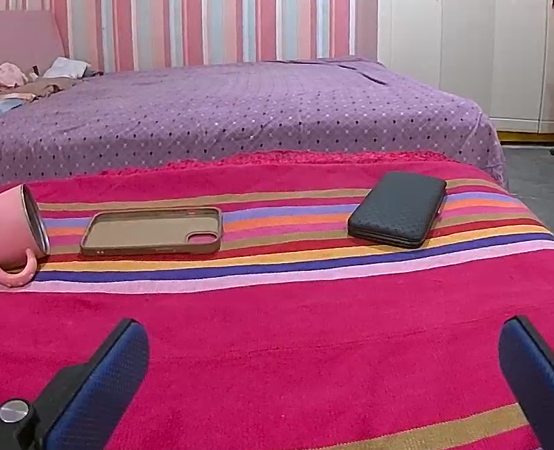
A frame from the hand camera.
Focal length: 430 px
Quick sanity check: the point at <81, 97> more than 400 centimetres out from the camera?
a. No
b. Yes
a.
